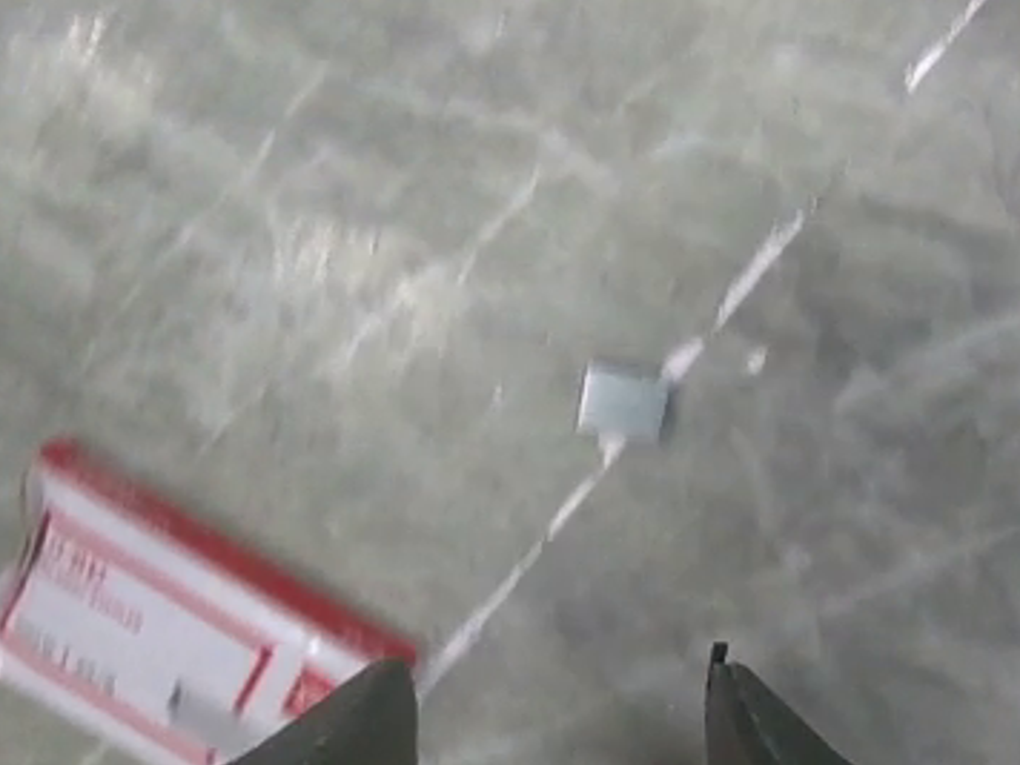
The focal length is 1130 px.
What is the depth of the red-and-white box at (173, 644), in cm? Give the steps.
True span ≈ 4.0 cm
Endpoints: (115, 742), (236, 541)
Span in the image = √((236 − 115)² + (742 − 541)²) = 235 px
Distance = focal length × true span ÷ span in the image = 1130 × 4.0 ÷ 235 = 19.2 cm
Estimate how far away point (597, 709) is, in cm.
18.8
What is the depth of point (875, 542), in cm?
17.3
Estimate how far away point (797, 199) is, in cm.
15.8
